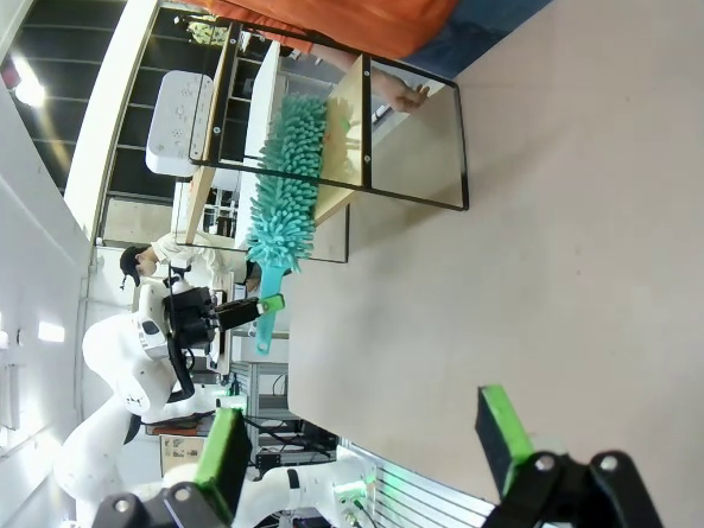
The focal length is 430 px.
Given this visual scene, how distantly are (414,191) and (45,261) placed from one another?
4.305 m

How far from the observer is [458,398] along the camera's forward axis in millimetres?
530

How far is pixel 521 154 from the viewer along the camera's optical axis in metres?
0.469

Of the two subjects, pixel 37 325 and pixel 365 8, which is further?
pixel 37 325

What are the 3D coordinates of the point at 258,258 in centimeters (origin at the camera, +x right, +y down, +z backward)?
(-14.1, -0.9, -63.2)

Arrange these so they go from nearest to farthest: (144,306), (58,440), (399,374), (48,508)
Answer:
(144,306) → (399,374) → (48,508) → (58,440)

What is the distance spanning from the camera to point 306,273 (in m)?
1.153

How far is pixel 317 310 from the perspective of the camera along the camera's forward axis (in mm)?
1048

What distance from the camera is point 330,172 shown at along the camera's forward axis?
1.948 ft

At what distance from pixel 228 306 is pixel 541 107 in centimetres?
51.6

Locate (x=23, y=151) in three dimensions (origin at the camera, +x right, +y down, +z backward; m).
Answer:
(-2.637, -0.926, -2.611)

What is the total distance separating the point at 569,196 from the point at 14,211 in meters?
3.734

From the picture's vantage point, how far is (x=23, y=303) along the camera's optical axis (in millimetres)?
2995

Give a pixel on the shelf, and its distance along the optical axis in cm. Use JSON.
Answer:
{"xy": [360, 113], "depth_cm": 51.6}

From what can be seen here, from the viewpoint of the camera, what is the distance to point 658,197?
0.995ft

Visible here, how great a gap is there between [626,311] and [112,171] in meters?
6.199

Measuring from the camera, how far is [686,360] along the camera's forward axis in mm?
262

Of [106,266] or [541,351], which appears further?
[106,266]
